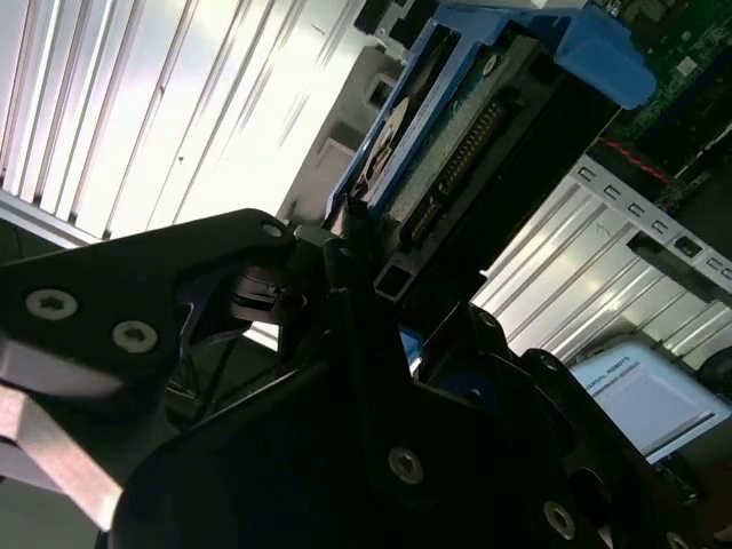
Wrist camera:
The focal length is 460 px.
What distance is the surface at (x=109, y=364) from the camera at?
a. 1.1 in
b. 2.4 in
b. 2.4 in

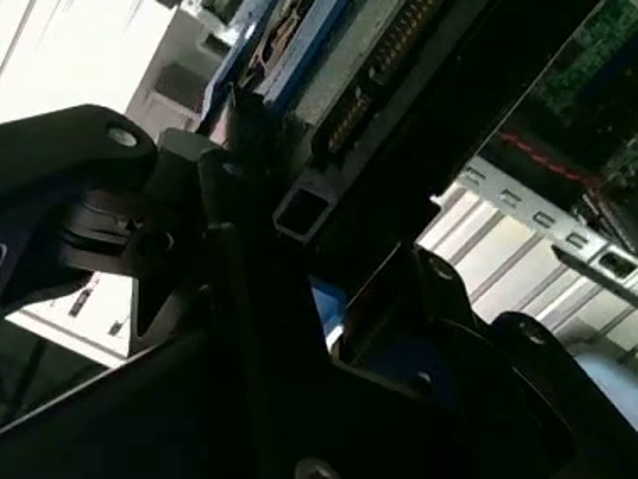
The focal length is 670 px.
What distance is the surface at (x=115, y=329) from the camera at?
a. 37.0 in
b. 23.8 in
b. 23.8 in

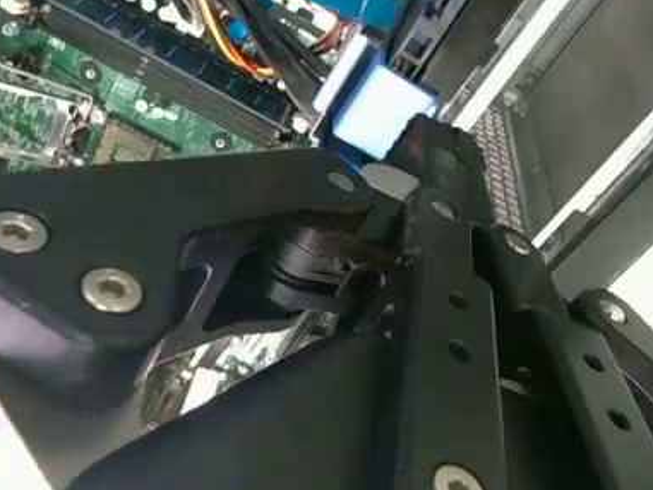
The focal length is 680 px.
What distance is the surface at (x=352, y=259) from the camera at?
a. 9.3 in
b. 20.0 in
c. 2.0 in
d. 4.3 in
d. 4.3 in

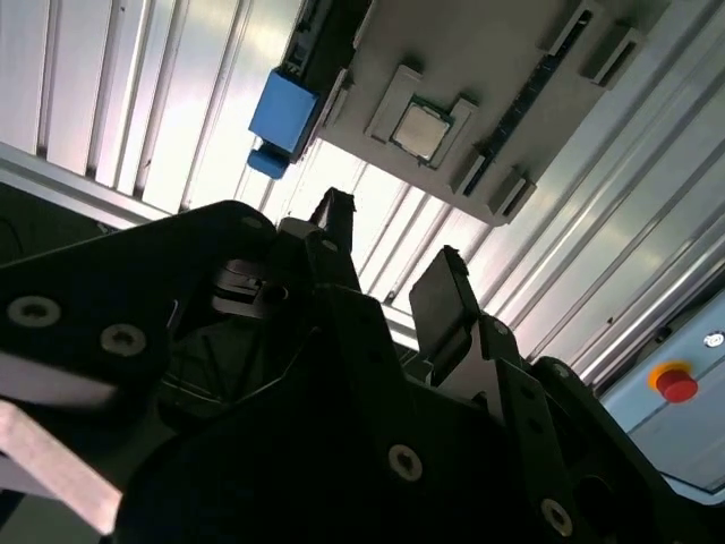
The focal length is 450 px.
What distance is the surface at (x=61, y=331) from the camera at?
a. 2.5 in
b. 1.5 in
a. 2.5 in

